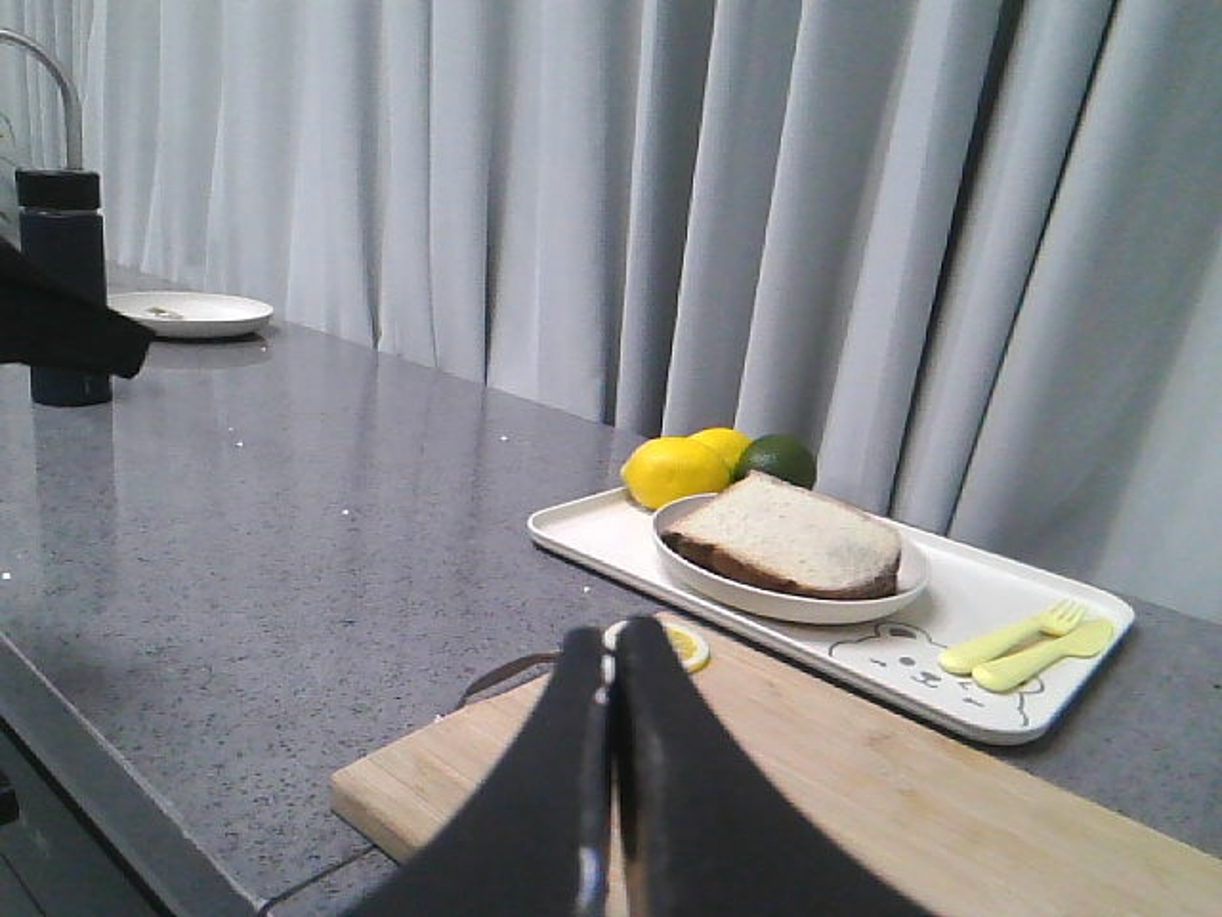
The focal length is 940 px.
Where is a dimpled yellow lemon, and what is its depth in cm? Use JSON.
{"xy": [669, 469], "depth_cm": 75.5}
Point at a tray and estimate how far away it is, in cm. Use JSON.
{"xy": [982, 591], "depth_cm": 68.7}
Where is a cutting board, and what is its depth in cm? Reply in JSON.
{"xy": [961, 830], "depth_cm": 39.9}
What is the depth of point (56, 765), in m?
0.46
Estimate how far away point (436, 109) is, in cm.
113.2
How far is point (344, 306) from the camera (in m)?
1.34
